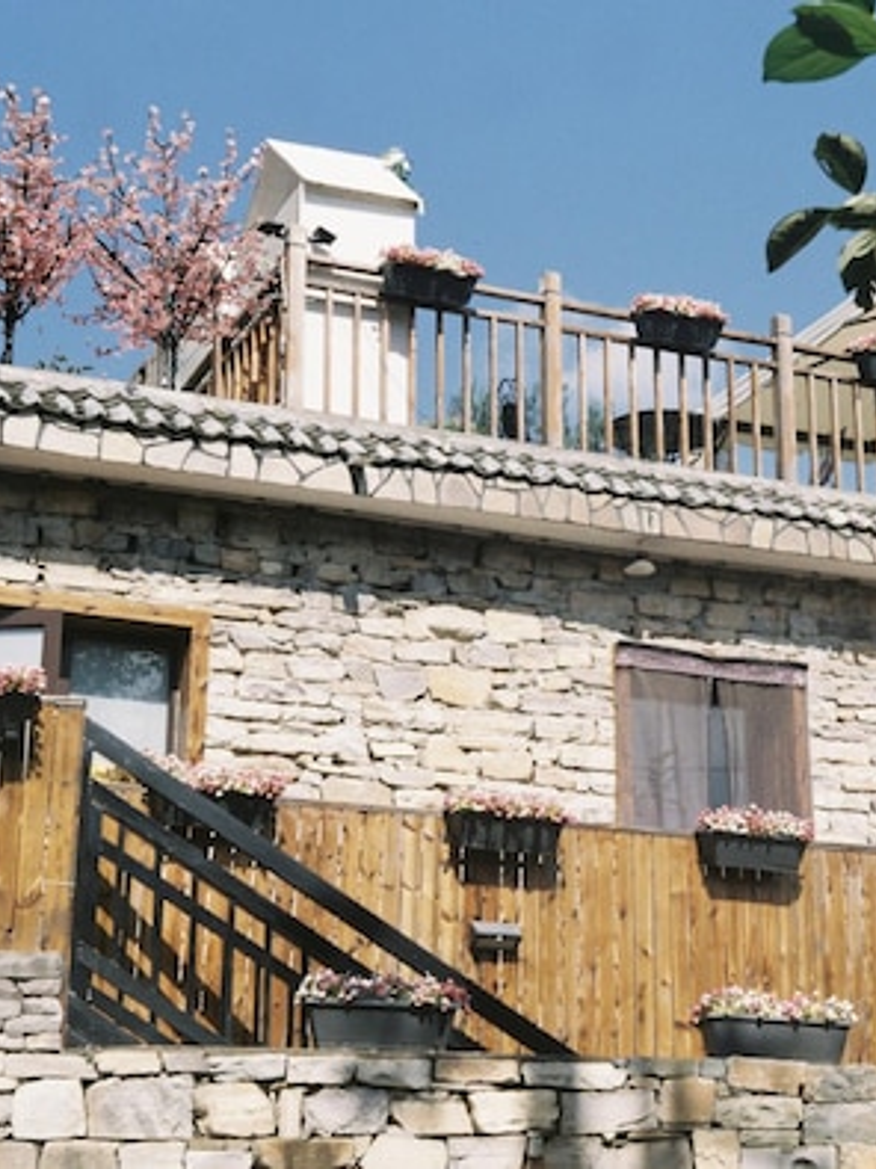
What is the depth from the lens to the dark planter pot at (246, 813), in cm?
1053.1
